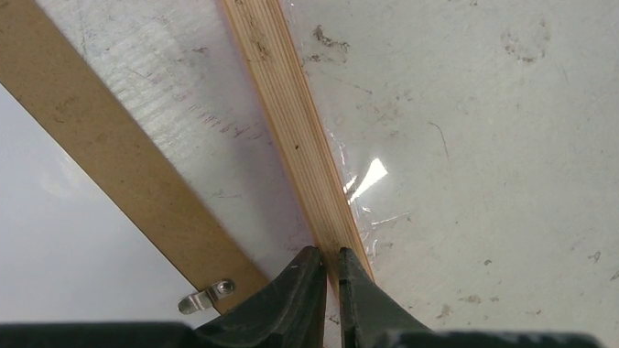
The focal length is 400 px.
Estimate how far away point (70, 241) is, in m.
0.140
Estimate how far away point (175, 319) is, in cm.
15.8
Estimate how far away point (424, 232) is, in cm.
18.3
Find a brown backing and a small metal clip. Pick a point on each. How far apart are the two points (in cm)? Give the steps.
Brown backing: pixel (9, 35), depth: about 12.0 cm
Small metal clip: pixel (200, 300), depth: about 15.8 cm
Offset across the image: about 10.1 cm
Depth offset = 15.8 - 12.0 = 3.8 cm
Straight-line distance = sqrt(offset across the image^2 + depth offset^2) = sqrt(10.1^2 + 3.8^2) = 10.8 cm
